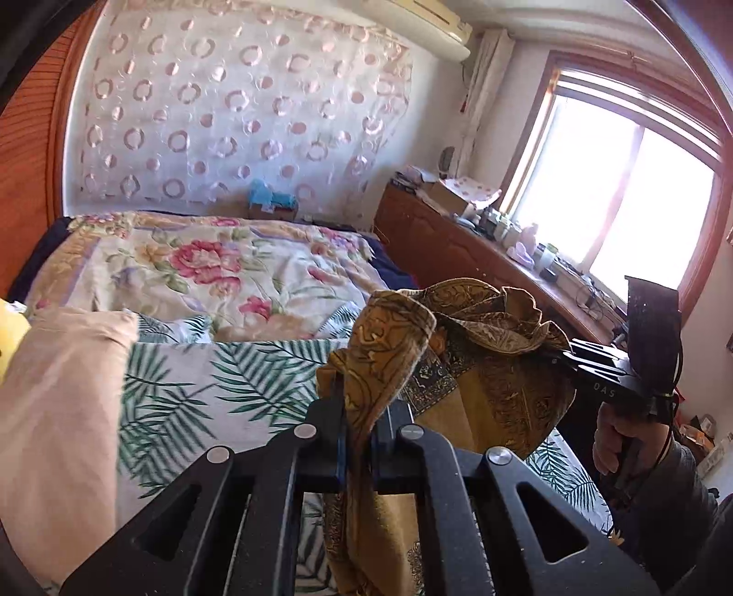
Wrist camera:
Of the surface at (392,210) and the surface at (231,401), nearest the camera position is the surface at (231,401).
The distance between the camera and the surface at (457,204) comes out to 1.53 metres.
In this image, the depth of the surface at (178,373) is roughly 0.22 metres.
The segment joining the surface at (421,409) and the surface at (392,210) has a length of 1.93 metres.
